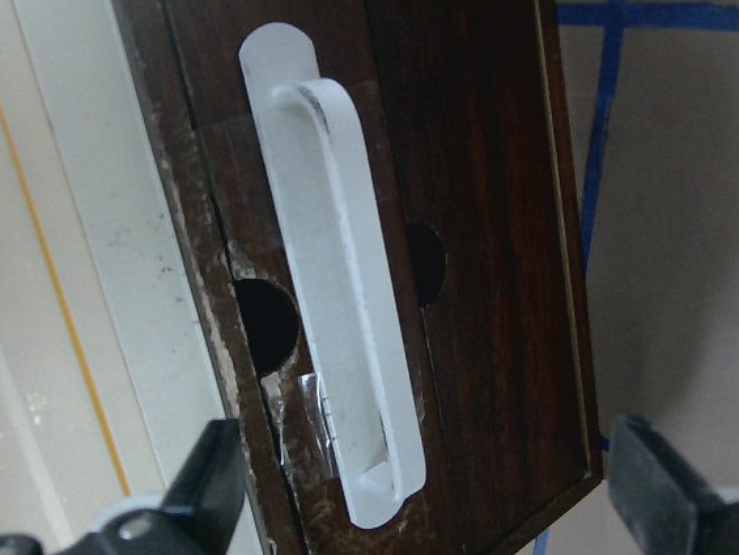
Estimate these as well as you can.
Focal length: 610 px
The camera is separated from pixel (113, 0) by 20 cm.
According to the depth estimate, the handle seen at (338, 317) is 24 cm from the camera.
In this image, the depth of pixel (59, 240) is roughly 20 cm.
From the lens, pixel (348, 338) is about 24 cm away.
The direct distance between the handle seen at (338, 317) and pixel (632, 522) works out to 14 cm.
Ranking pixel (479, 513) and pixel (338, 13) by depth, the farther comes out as pixel (479, 513).
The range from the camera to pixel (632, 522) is 13 cm.
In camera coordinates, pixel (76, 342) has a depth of 21 cm.
